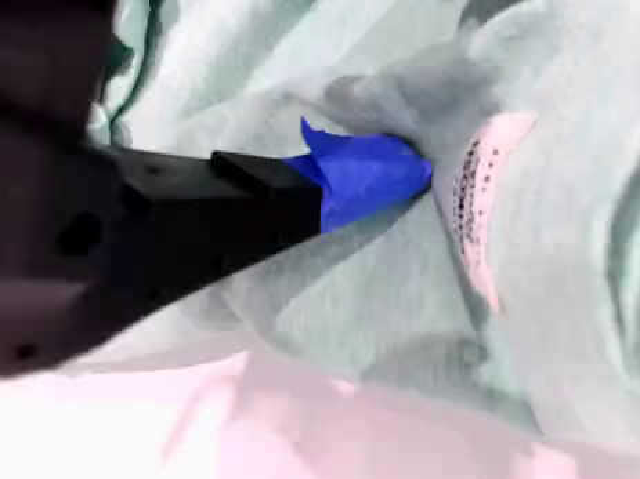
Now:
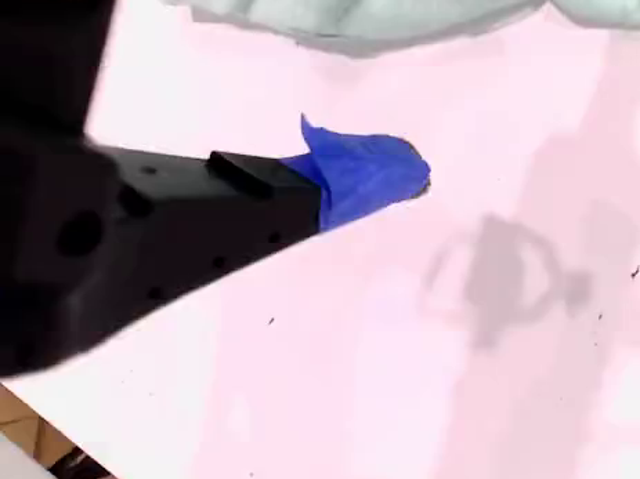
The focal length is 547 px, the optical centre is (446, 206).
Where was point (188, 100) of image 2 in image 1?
out of view
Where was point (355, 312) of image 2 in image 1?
out of view
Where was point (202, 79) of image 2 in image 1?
out of view
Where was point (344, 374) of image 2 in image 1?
out of view
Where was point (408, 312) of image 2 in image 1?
out of view
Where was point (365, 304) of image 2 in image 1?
out of view
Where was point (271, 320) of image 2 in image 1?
out of view
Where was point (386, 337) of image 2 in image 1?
out of view
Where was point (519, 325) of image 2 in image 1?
out of view
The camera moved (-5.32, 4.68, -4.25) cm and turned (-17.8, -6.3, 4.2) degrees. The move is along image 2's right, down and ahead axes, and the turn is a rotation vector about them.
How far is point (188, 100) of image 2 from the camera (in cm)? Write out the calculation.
Match in image 1: out of view, so can't triangulate
Estimated depth ≈ 29.2 cm
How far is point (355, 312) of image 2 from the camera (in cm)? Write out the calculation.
Match in image 1: out of view, so can't triangulate
Estimated depth ≈ 23.8 cm
